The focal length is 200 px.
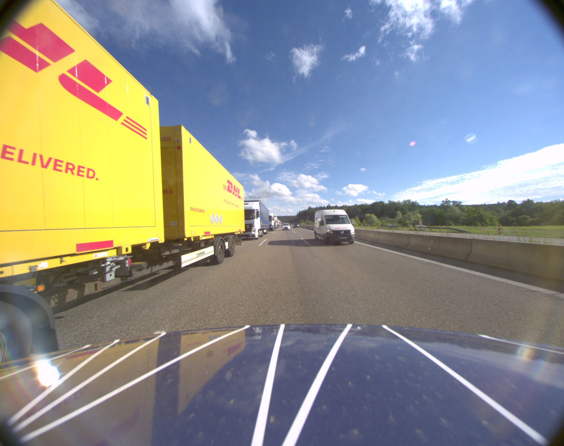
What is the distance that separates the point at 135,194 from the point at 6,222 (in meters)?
1.63

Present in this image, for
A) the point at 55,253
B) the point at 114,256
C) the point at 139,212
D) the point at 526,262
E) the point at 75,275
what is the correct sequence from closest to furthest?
the point at 55,253 → the point at 75,275 → the point at 114,256 → the point at 139,212 → the point at 526,262

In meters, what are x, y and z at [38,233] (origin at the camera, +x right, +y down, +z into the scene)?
(-2.48, 0.08, 2.01)

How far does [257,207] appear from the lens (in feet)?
67.0

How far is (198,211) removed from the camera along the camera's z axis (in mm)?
5877

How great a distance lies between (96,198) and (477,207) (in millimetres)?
107320

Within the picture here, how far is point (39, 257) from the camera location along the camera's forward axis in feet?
6.58

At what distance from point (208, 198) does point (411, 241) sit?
1026 cm

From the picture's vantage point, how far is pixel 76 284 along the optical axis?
306cm

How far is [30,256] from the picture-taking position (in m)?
1.94

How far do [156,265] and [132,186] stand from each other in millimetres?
3246

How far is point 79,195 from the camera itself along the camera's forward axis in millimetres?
2425

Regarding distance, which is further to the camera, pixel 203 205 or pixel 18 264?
pixel 203 205

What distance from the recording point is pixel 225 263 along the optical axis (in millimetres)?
8641

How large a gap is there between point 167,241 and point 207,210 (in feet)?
6.24

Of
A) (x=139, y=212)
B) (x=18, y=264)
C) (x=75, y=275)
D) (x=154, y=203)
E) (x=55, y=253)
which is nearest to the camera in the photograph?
(x=18, y=264)

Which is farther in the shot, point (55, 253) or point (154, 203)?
point (154, 203)

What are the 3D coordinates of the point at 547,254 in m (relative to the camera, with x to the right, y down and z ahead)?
(6.78, 0.76, 5.08)

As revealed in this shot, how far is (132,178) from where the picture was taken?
3279 millimetres

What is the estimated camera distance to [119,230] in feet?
9.83

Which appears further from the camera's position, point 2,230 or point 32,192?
point 32,192

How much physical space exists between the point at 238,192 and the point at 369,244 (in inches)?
379

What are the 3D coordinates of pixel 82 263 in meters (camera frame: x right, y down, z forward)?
(-2.48, 0.48, 2.44)
